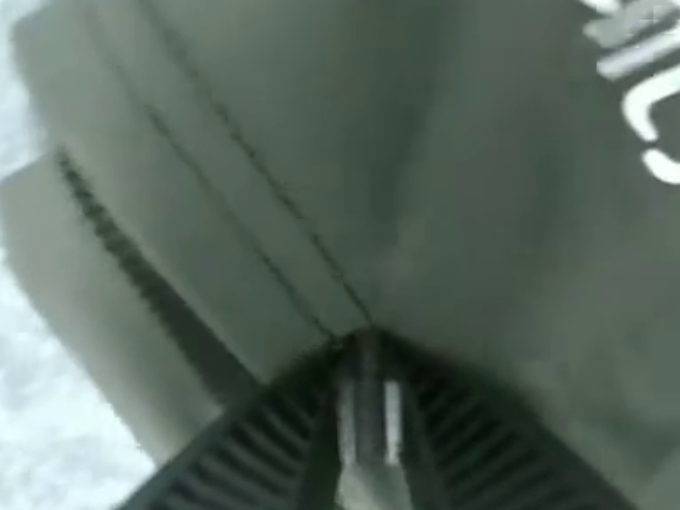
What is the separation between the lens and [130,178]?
0.105 meters

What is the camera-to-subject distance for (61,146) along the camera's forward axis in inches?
4.12

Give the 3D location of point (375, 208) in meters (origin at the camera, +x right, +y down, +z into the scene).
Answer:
(0.005, -0.006, 0.107)

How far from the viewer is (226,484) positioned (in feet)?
0.321

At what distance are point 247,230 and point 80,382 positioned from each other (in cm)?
3.9

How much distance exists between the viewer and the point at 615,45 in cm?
9.5

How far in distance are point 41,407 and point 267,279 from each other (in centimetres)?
4.4

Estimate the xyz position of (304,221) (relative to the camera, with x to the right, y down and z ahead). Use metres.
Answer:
(-0.005, -0.004, 0.107)

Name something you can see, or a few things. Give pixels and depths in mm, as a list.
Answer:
- white lettering [657,25]: 93 mm

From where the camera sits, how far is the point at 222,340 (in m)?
0.113

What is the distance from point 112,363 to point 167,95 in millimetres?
38

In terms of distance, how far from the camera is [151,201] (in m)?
0.106

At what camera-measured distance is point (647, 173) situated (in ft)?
0.331

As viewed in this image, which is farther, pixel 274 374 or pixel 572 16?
pixel 274 374

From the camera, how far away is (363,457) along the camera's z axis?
0.118 m
